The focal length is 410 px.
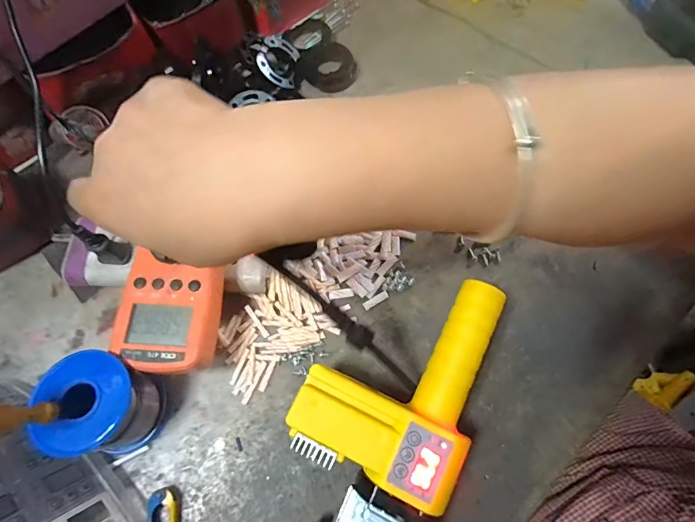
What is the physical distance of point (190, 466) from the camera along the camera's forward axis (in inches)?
12.03

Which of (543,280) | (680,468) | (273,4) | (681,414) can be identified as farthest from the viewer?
(681,414)

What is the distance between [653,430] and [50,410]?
0.571 m

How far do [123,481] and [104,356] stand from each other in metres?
0.095

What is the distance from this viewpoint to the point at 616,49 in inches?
18.50

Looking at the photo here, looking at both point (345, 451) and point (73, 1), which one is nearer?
point (345, 451)

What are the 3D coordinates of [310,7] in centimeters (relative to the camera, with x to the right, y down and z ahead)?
(-4.6, -31.2, 49.9)

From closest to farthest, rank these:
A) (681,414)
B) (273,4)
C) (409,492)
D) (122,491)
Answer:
(409,492)
(122,491)
(273,4)
(681,414)

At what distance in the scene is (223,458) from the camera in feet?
1.003

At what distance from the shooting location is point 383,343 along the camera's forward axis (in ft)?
1.096

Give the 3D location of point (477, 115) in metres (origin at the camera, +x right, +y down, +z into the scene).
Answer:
(0.048, -0.054, 0.150)

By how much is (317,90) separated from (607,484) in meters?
0.495

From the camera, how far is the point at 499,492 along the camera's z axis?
0.952ft

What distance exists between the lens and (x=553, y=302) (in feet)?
1.130

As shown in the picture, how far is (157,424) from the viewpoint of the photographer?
1.045ft

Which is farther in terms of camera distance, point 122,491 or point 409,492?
point 122,491

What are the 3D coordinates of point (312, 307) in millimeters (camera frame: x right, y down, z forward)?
(-30, 40, 348)

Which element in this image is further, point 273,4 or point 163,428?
point 273,4

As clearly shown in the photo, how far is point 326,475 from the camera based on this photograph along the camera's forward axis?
0.299m

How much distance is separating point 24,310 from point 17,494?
0.171m

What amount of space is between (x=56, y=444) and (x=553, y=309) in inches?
14.73

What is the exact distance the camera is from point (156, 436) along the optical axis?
316 millimetres

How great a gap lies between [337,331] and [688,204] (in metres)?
0.244
